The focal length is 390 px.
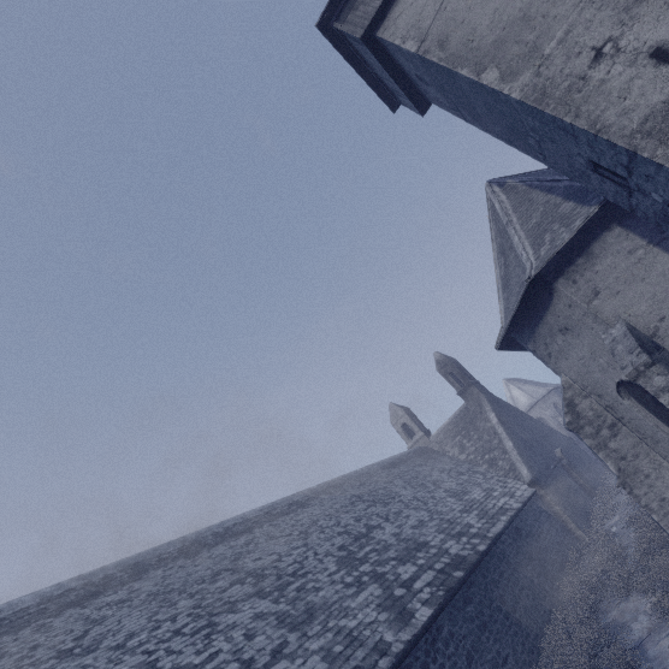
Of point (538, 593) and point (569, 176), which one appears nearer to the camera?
point (569, 176)

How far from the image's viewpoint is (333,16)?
34.5ft

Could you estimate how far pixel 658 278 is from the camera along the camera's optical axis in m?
9.20

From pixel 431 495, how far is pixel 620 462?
8.77m

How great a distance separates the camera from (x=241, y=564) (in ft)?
40.8

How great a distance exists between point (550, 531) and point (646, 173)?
15.6 metres

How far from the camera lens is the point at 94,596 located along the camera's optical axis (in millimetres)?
10979

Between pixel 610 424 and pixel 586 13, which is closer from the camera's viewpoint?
pixel 586 13

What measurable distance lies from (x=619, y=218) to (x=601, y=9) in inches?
191

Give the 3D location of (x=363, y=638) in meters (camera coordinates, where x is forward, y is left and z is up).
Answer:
(8.66, -0.65, -6.64)

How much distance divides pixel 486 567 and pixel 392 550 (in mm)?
2931

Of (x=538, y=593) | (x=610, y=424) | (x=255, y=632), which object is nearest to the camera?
(x=255, y=632)

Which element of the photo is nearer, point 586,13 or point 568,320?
point 586,13

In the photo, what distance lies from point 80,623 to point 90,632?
1.99ft

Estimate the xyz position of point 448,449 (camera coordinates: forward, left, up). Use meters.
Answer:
(26.53, -7.79, -7.81)

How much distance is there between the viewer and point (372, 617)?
934 centimetres

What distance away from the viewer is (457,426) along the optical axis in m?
27.0

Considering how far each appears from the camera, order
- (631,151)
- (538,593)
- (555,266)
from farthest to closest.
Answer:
(538,593), (555,266), (631,151)

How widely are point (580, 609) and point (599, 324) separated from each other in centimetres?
846

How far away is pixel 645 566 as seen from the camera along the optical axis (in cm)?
1080

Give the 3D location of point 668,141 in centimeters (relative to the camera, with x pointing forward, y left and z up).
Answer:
(600, -531, 308)

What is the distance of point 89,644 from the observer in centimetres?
888

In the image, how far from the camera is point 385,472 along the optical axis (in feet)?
73.9
